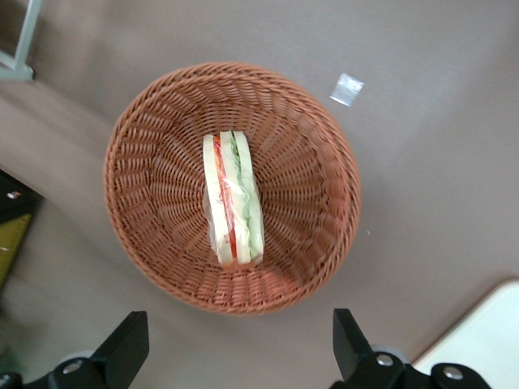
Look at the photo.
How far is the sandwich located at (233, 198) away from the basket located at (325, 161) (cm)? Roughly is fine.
Around 12 centimeters
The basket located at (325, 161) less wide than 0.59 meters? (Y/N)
Y
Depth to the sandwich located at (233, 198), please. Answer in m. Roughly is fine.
Around 0.32 meters
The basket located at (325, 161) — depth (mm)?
Around 360 millimeters
